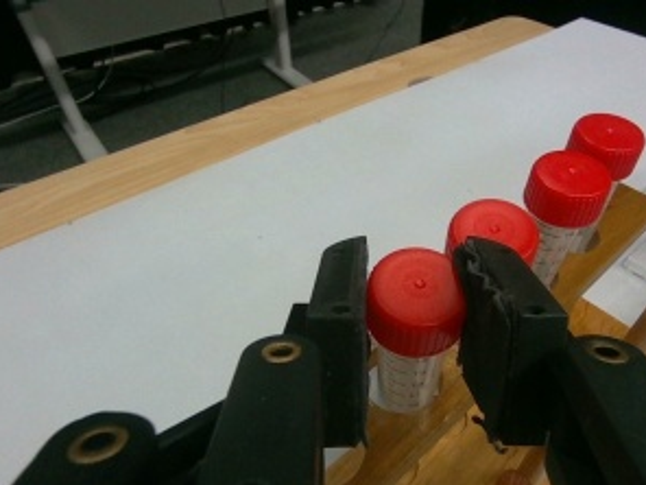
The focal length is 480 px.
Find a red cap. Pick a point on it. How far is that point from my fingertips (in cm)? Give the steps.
Where the fingertips would meet: at (411, 294), depth ~ 11.4 cm
Red cap: at (413, 291), depth ~ 8.4 cm
Ahead = object depth - fingertip depth = 8.4 - 11.4 = -3.0 cm
Right of the fingertips ~ -0.2 cm
Down from the fingertips ~ -0.2 cm
Total distance = sqrt(ahead**2 + right**2 + down**2) = sqrt((-3.0)**2 + (-0.2)**2 + (-0.2)**2) = 3.0 cm
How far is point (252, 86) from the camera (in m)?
1.749
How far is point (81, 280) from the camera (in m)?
0.271
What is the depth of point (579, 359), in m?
0.067
